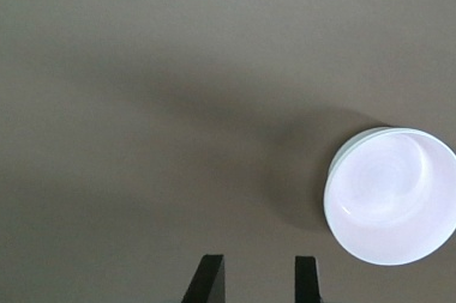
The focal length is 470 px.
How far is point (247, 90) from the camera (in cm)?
39.6
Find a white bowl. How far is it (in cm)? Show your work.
Position in the image: (395, 191)
Edge pixels: (395, 128), (395, 264)
Apparent size = 264 - 128 = 136 px
True size: about 12.0 cm
Distance = focal length * true size / apparent size = 470 * 12.0 / 136 = 41.5 cm
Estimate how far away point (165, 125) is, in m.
0.395
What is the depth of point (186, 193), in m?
0.410
